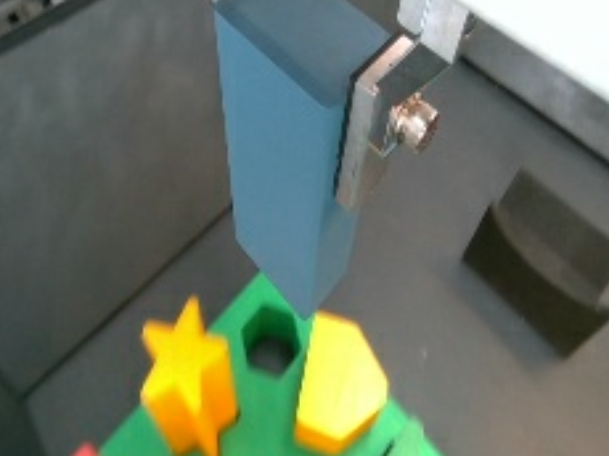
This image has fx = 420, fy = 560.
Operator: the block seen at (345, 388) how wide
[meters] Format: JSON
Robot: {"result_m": 0.061}
